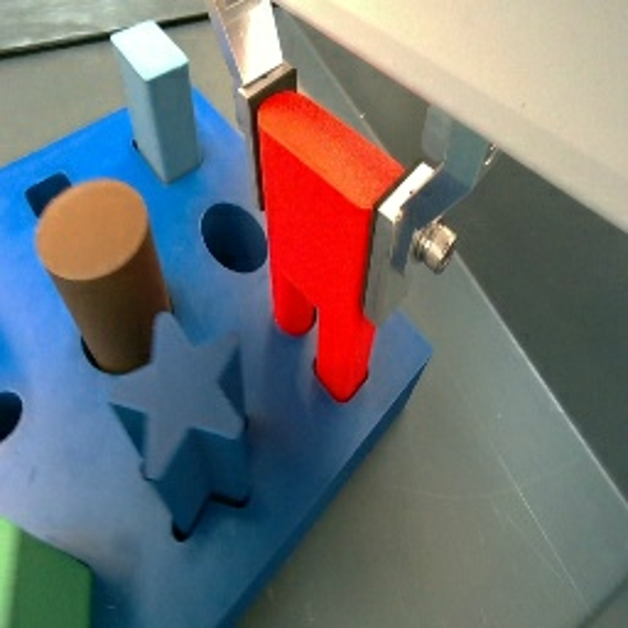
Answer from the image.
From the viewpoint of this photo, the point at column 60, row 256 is 136 mm away.
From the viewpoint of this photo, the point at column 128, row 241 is 142 mm away.
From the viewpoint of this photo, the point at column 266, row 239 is 224 mm away.
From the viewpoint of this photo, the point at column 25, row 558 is 99 mm away.
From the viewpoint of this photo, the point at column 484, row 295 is 275 mm away.
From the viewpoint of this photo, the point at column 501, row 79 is 63 mm away.
